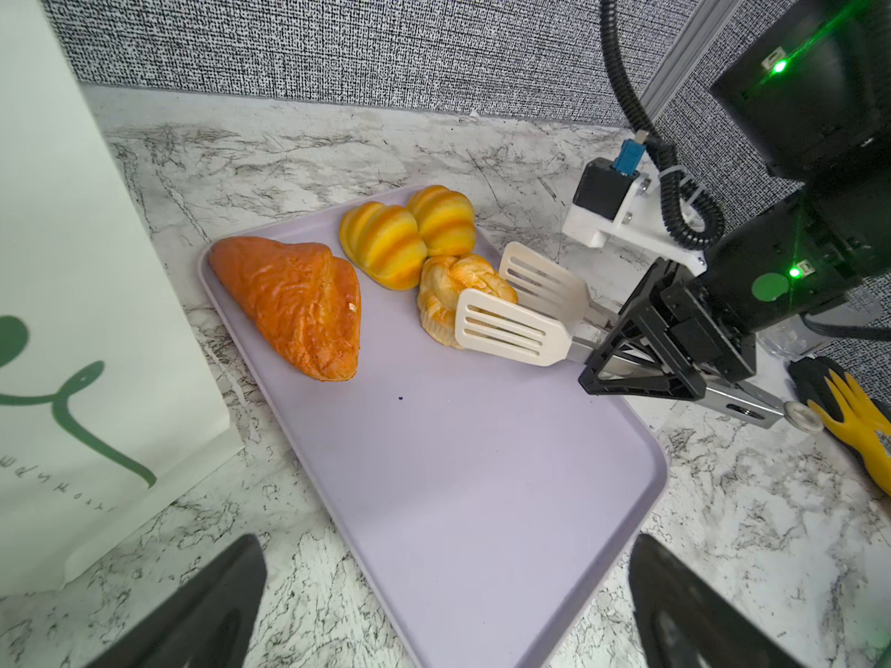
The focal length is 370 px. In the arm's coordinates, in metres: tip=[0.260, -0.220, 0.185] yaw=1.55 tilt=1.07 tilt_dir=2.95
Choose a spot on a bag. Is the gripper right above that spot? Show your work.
Bag: pixel (8, 290)
Where the gripper would land: (356, 584)
Error right in the picture ≈ -0.112 m
Error up in the picture ≈ 0.053 m
Picture right, in the arm's axes = (cos(yaw), sin(yaw)) = (cos(1.55), sin(1.55)) = (0.021, 1.000)
Picture up, in the arm's axes = (-sin(yaw), cos(yaw)) = (-1.000, 0.021)
Move = error right × picture right + error up × picture up = -0.112 × (0.021, 1.000) + 0.053 × (-1.000, 0.021) = (-0.055, -0.111) m
Goal = tip + move = (0.260, -0.220) + (-0.055, -0.111) = (0.205, -0.331) m
Length of the move = √((-0.055)² + (-0.111)²) = 0.124 m
Lined up (within 0.02 m)? 0.124 ≥ 0.02, so no
